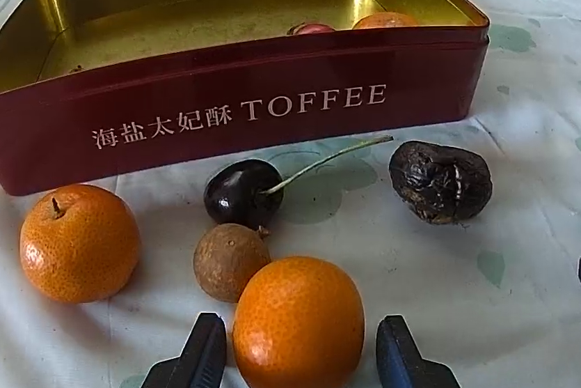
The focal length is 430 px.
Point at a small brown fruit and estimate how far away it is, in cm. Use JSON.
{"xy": [232, 253], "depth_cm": 12.4}
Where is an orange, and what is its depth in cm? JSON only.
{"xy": [298, 331], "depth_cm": 9.7}
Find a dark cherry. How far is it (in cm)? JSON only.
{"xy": [236, 196], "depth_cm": 13.8}
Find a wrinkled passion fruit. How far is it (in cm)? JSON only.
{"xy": [444, 184], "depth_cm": 13.5}
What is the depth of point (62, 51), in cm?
24.6
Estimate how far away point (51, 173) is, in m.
0.160
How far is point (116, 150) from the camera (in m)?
0.162
